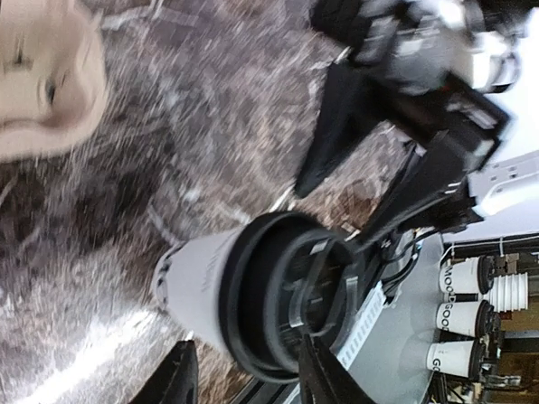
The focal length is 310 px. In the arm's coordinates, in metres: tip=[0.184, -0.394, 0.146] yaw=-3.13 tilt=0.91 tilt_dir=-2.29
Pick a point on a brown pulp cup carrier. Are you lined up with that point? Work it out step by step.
Brown pulp cup carrier: pixel (33, 80)
Spot straight below the gripper: (121, 300)
Offset right in the image: about -0.077 m
Offset up in the image: about 0.145 m
Image right, in the arm's axes = (cos(yaw), sin(yaw)) = (cos(-3.13), sin(-3.13)) = (-1.000, -0.012)
Image up, in the arm's axes = (-sin(yaw), cos(yaw)) = (0.012, -1.000)
Move = offset right * image right + offset up * image up = -0.077 * (-1.000, -0.012) + 0.145 * (0.012, -1.000) = (0.079, -0.144) m
Goal = tip + move = (0.184, -0.394) + (0.079, -0.144) = (0.263, -0.538) m
Length of the move = sqrt(0.079^2 + (-0.144)^2) = 0.164 m
Lined up (within 0.02 m)? 0.164 >= 0.02, so no
